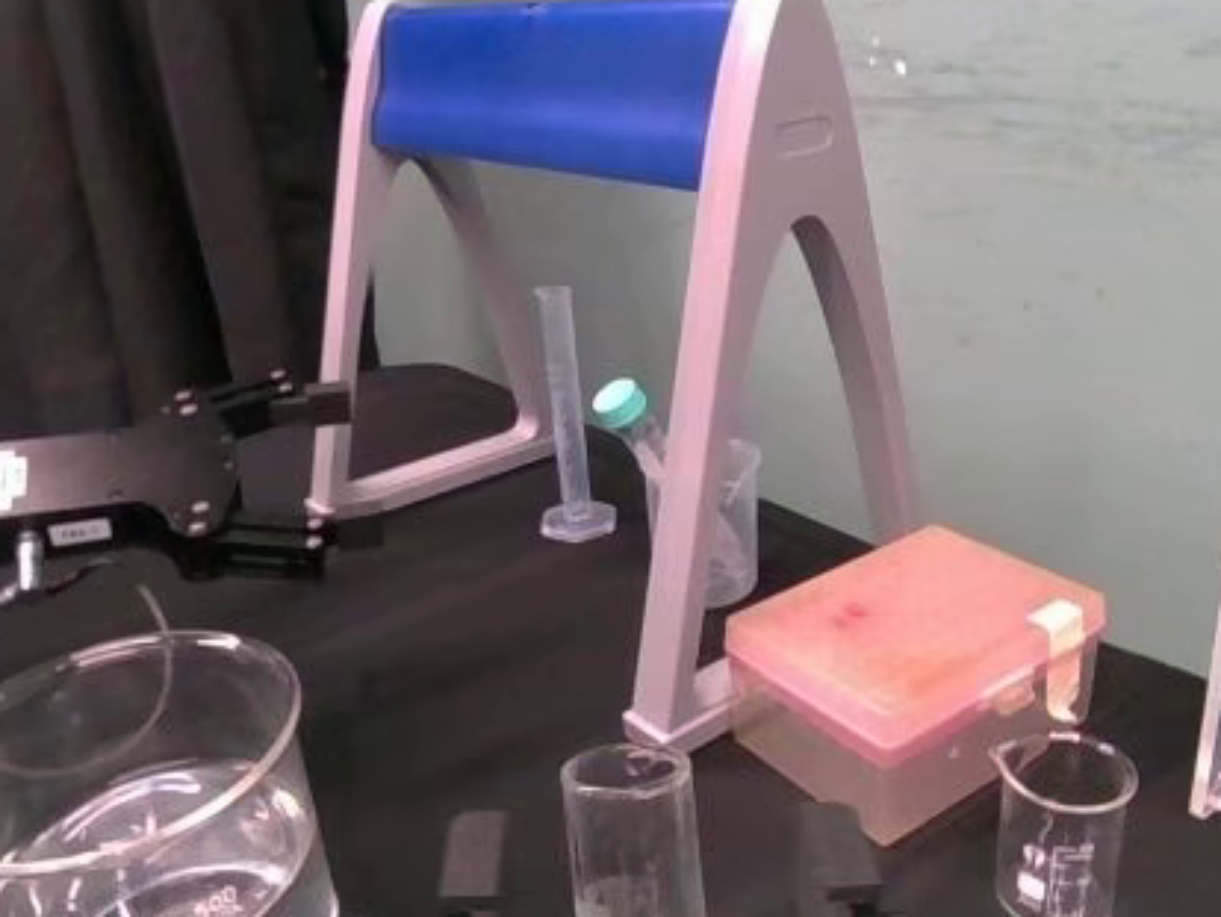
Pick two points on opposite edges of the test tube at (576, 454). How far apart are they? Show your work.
Physical size: about 11.7 cm
Endpoints: (573, 322), (578, 540)
Apparent size = sqrt((578 - 573)^2 + (540 - 322)^2) = 218 px
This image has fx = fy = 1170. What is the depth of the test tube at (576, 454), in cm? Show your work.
Depth = focal length * physical size / apparent size = 1170 * 11.7 / 218 = 62.8 cm
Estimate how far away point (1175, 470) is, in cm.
73.0
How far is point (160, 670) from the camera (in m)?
0.316
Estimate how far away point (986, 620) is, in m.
0.417
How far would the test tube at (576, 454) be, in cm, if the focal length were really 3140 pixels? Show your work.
Depth = focal length * physical size / apparent size = 3140 * 11.7 / 218 = 168.5 cm
